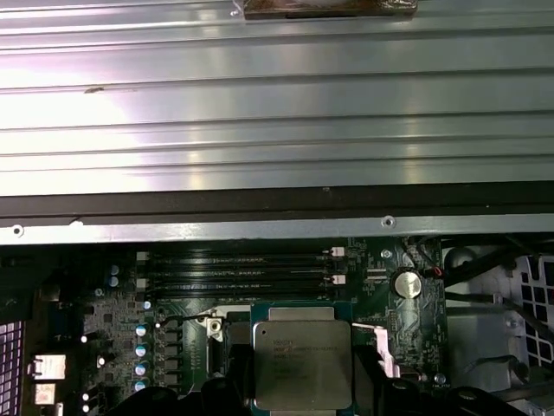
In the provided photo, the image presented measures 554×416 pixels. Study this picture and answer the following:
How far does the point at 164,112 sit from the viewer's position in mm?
318

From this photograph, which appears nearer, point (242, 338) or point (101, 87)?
point (242, 338)

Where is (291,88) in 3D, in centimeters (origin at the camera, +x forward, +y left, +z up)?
(31.5, -1.4, 11.4)

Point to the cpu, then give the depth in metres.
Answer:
(302, 365), 0.131 metres

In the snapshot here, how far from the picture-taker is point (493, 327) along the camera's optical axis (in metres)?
0.274

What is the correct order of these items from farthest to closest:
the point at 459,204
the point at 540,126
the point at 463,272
the point at 540,126 > the point at 463,272 > the point at 459,204

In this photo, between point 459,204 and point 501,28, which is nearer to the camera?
point 459,204

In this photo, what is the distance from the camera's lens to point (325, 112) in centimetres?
31.3

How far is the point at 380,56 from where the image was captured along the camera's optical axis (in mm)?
315

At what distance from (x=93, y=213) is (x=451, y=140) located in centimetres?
29.6

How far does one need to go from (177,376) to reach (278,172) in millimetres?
185

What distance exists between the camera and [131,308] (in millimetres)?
271

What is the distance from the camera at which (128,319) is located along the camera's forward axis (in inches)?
10.63

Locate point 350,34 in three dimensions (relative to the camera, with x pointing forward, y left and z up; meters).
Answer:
(0.317, -0.069, 0.167)

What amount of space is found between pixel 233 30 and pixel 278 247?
0.687 ft

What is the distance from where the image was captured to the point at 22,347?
0.235 m

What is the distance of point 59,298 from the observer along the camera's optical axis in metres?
0.251

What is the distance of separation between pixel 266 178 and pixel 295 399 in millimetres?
208
